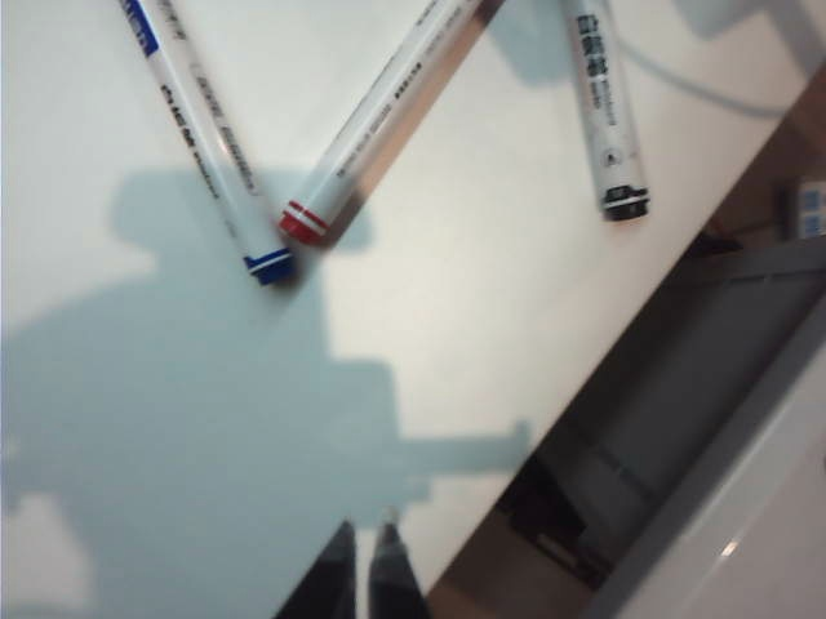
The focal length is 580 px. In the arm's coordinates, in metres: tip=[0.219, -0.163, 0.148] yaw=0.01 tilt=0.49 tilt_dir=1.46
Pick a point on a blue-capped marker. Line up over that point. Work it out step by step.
Blue-capped marker: pixel (187, 93)
Spot straight below the gripper: (376, 403)
Offset right in the image ~ -0.065 m
Offset up in the image ~ 0.106 m
Image right, in the arm's axes = (cos(yaw), sin(yaw)) = (cos(0.01), sin(0.01)) = (1.000, 0.010)
Image up, in the arm's axes = (-sin(yaw), cos(yaw)) = (-0.010, 1.000)
Move = offset right * image right + offset up * image up = -0.065 * (1.000, 0.010) + 0.106 * (-0.010, 1.000) = (-0.066, 0.105) m
New position = tip + move = (0.219, -0.163) + (-0.066, 0.105) = (0.153, -0.058) m
Distance to move = sqrt((-0.066)**2 + 0.105**2) = 0.124 m
Lined up already (within 0.02 m)? 0.124 >= 0.02, so no
